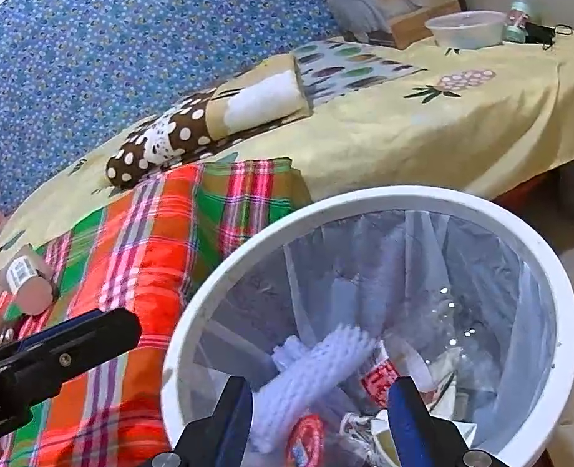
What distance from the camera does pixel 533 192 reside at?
0.939m

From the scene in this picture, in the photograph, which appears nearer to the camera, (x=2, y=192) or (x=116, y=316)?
(x=116, y=316)

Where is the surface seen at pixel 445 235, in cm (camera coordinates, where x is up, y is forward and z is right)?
(0.1, 26.4, 11.6)

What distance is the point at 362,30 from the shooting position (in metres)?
1.185

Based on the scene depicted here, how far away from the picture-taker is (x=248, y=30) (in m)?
1.328

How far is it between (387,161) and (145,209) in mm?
356

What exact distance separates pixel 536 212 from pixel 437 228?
83.4cm

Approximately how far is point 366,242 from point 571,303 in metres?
0.175

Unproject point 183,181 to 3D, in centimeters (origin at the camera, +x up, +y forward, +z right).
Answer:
(7.2, 50.3, -14.0)

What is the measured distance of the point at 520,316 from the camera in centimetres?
20.1

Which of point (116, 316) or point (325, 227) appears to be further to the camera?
point (325, 227)

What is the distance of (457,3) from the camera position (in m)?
1.014

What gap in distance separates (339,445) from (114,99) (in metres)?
1.505

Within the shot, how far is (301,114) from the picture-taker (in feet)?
2.491

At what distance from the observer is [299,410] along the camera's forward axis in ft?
0.761

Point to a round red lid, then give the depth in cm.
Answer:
(302,451), 21.1 cm

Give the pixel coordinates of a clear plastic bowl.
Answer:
(465, 28)

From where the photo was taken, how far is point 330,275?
31.9 centimetres
